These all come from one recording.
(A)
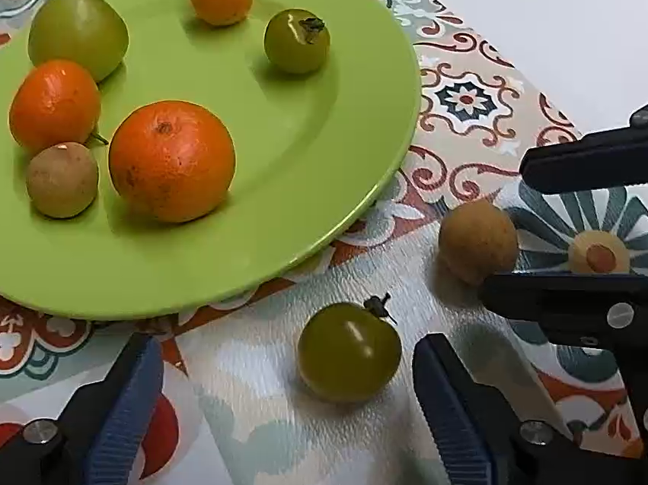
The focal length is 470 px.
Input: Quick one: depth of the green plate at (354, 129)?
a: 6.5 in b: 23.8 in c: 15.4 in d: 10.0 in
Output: a
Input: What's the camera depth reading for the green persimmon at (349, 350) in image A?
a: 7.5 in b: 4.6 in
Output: b
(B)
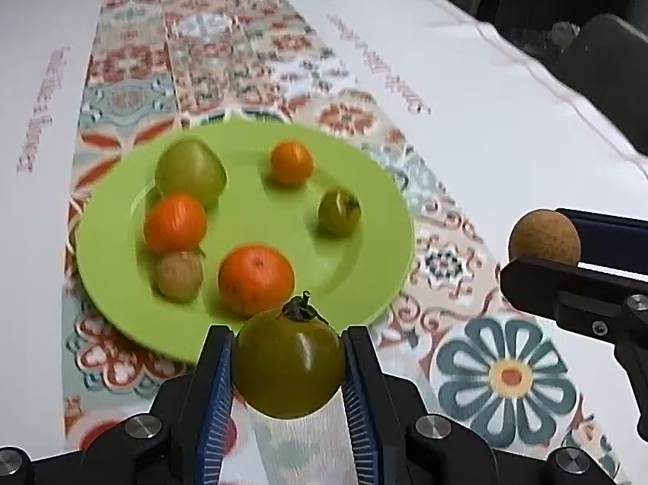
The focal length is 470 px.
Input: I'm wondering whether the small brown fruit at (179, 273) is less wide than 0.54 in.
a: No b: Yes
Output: a
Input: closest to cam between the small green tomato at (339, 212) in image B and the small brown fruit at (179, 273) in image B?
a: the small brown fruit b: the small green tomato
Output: a
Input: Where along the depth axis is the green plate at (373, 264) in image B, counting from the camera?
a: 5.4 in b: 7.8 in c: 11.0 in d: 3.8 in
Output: c
